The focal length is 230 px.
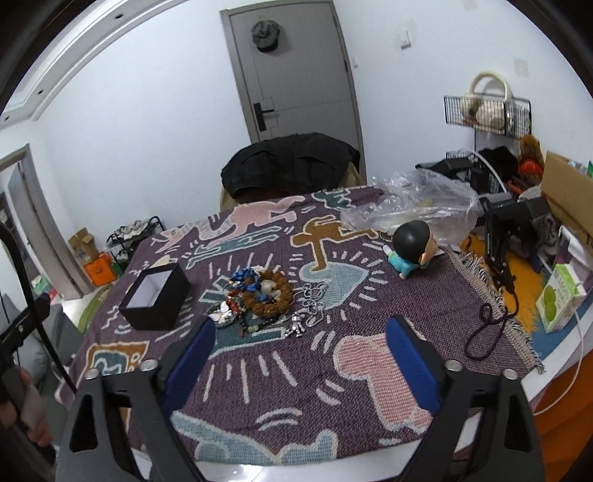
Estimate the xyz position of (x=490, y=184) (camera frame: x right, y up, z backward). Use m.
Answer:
(0.495, 0.183, -0.417)

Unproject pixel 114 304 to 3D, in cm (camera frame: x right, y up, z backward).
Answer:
(-45.2, -11.9, -41.2)

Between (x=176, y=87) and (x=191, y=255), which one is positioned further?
(x=176, y=87)

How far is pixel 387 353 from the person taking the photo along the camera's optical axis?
0.238 metres

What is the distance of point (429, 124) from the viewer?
793mm

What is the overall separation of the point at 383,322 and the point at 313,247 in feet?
0.716

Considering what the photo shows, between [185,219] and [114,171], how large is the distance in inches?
35.43

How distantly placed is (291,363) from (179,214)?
1.999 metres

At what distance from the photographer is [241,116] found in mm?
1487

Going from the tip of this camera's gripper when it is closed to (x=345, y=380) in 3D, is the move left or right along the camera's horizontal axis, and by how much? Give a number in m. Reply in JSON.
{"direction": "right", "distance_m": 0.050}

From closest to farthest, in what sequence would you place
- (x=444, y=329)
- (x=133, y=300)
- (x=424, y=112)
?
(x=444, y=329)
(x=133, y=300)
(x=424, y=112)

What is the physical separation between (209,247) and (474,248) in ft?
1.924

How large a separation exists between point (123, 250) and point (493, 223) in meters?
2.562

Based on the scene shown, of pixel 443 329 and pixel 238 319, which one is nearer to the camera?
pixel 443 329

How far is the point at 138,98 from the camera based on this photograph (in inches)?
46.52

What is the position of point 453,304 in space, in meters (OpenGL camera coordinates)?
(0.217, -0.070, -0.264)

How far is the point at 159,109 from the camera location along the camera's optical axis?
1299 millimetres

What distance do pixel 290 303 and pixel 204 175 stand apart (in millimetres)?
1742

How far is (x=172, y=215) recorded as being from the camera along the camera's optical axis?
1.846 m

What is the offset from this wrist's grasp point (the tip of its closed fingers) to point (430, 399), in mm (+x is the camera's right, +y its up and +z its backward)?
(45, -14, 70)

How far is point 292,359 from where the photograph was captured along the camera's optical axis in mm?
260

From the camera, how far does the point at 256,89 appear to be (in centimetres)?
136.7

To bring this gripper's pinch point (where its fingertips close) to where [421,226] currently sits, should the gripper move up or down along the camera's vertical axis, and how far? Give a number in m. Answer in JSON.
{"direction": "up", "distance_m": 0.076}

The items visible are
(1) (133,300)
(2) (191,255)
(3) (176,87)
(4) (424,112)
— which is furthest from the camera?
(3) (176,87)

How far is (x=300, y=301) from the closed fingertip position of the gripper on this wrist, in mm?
214

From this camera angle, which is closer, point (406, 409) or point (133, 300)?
point (406, 409)

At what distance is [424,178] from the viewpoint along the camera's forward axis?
0.390 m
